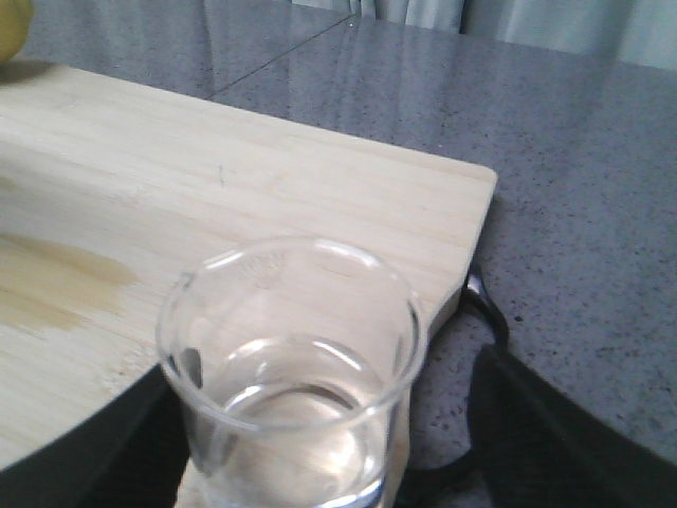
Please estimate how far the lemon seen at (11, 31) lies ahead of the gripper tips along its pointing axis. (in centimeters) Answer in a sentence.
Along the tool axis, the lemon seen at (11, 31) sits beyond the tool tip by 24.6 centimeters.
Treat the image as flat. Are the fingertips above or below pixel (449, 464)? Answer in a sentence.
The fingertips appear above pixel (449, 464) in the image.
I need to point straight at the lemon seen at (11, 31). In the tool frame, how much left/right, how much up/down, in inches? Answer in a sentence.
The sideways and vertical offset from the gripper's axis to the lemon seen at (11, 31) is 7.8 inches to the left and 3.2 inches up.
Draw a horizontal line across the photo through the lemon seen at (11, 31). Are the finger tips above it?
No.
